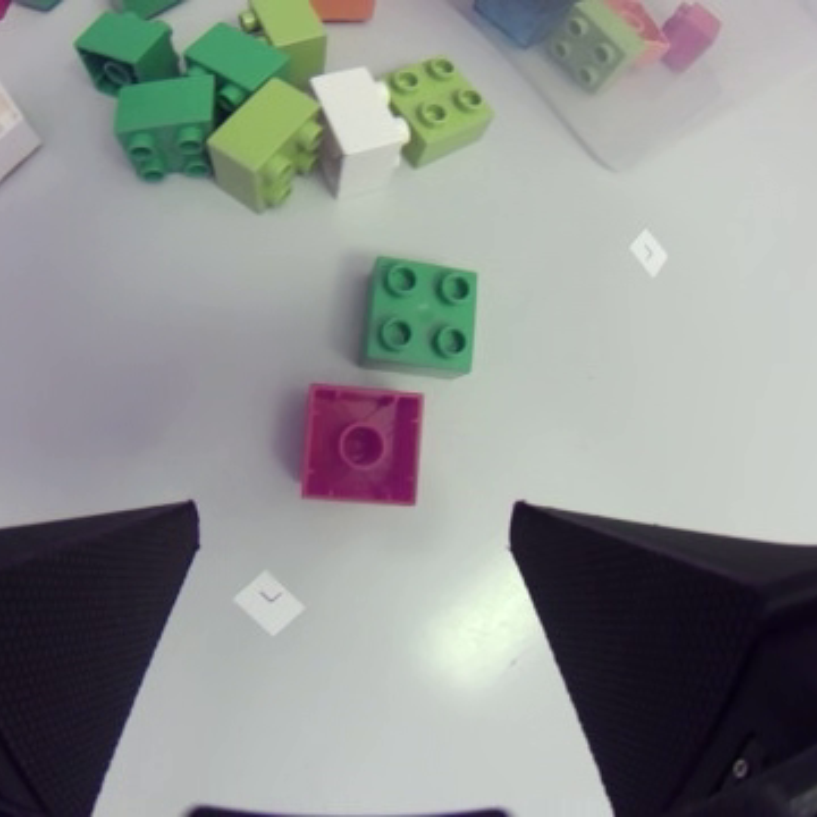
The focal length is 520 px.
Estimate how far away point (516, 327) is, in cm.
17.2
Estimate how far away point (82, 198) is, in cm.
15.9
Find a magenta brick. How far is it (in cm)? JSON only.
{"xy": [361, 443], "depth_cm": 14.6}
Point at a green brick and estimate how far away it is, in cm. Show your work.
Position in the image: (420, 312)
Opposite edges: (365, 311), (476, 322)
Span in pixels = √((476 - 365)² + (322 - 311)²) = 112 px
Actual span ≈ 3.3 cm
Depth = focal length × actual span / span in pixels = 520 × 3.3 / 112 = 15.3 cm
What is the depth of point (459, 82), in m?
0.160
